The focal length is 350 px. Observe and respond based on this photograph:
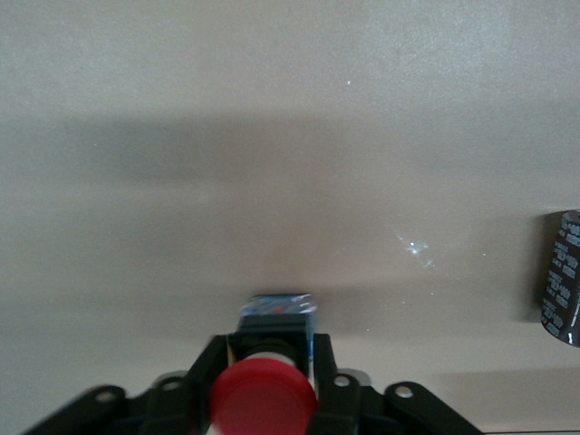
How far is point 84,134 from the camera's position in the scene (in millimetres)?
166

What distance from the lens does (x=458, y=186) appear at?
168 millimetres

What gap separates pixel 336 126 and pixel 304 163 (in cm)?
2.3

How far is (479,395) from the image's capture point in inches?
8.25

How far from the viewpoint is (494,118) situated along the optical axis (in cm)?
15.7

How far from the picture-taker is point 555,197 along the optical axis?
0.168 meters

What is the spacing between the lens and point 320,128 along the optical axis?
0.529ft

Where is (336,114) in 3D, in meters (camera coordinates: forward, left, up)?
(0.159, -0.020, 0.048)

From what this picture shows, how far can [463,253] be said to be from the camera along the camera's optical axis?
0.179 metres

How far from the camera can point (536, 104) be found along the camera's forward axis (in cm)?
15.4

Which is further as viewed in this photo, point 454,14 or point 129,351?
point 129,351

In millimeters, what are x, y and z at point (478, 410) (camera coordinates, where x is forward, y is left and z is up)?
(214, -114, -116)

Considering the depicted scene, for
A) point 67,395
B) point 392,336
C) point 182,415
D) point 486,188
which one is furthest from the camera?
point 67,395

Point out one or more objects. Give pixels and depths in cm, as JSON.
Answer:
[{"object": "dark cylinder", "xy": [563, 277], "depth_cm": 16.8}, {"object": "red button", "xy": [265, 397], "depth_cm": 11.9}]

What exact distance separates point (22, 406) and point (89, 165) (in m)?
0.175

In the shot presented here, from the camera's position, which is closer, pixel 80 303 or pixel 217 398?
pixel 217 398

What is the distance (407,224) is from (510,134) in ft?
0.200

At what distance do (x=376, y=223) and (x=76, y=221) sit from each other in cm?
15.5
